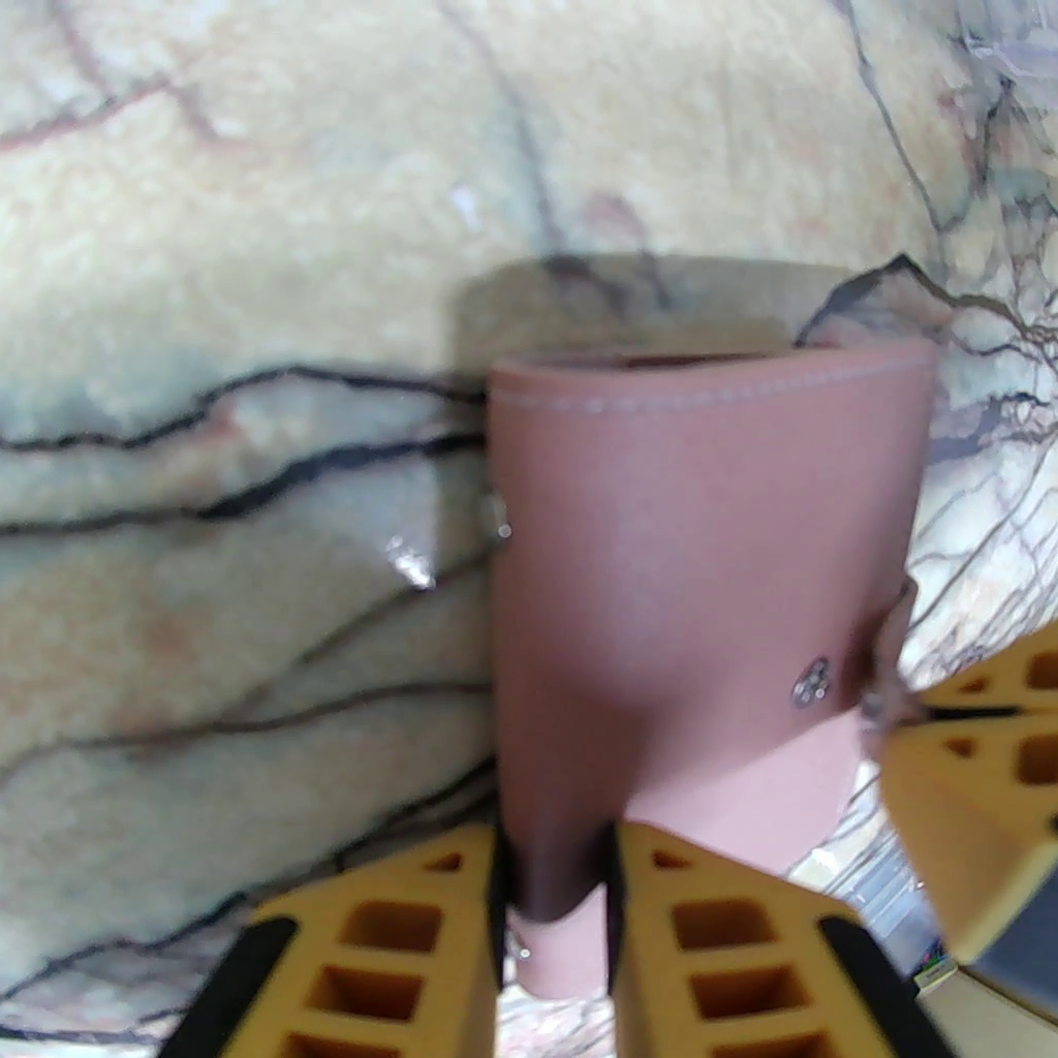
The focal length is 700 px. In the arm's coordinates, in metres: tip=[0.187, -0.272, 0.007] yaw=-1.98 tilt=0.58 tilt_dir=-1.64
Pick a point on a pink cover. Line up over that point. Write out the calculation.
Pink cover: at (713, 520)
Where the gripper would land: (521, 827)
Offset right in the picture ≈ 0.014 m
Offset up in the picture ≈ 0.049 m
Picture right, in the arm's axes = (cos(yaw), sin(yaw)) = (cos(-1.98), sin(-1.98)) = (-0.398, -0.917)
Picture up, in the arm's axes = (-sin(yaw), cos(yaw)) = (0.917, -0.398)
Move = offset right · picture right + offset up · picture up = 0.014 · (-0.398, -0.917) + 0.049 · (0.917, -0.398) = (0.039, -0.032) m
Target = tip + move = (0.187, -0.272) + (0.039, -0.032) = (0.226, -0.304) m
Distance to move = √(0.039² + (-0.032)²) = 0.050 m
Already lined up (within 0.02 m)? 0.050 ≥ 0.02, so no
